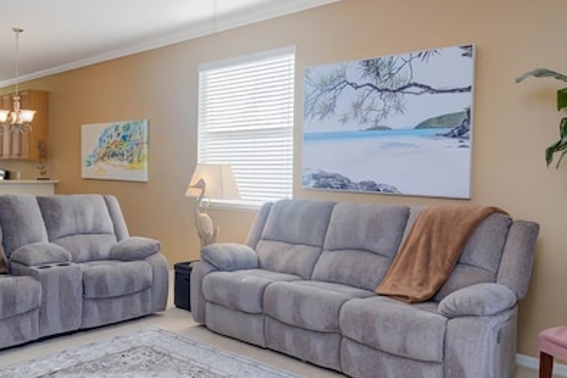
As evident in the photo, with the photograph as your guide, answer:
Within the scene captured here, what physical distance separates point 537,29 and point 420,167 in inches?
45.5

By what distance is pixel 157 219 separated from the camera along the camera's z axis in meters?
6.07

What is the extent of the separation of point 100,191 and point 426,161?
4.58 metres

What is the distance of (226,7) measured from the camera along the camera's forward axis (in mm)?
4802

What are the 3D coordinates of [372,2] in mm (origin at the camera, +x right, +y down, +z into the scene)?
(699, -1496, 4193)

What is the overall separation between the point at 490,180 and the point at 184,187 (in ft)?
10.5

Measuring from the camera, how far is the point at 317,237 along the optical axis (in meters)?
4.07

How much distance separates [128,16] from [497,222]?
3.78m

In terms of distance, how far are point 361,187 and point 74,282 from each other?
2.31m

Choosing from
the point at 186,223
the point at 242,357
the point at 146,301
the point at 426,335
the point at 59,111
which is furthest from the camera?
the point at 59,111

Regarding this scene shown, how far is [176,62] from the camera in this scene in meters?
5.78

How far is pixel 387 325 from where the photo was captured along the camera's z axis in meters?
2.98

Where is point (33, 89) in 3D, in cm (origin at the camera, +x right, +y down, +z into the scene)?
(-391, -155, 784)

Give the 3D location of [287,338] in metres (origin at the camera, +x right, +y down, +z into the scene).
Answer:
(0.01, 0.97, 3.50)

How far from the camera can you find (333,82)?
4.39m

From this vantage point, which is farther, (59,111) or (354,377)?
(59,111)

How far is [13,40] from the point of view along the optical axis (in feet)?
19.2

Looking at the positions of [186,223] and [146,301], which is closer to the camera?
[146,301]

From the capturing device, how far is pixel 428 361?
2871mm

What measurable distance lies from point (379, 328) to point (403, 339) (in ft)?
0.48

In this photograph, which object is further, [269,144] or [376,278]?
[269,144]

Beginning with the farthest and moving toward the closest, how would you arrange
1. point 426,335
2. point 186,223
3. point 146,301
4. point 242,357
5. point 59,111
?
point 59,111
point 186,223
point 146,301
point 242,357
point 426,335

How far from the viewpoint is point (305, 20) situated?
4.63 meters
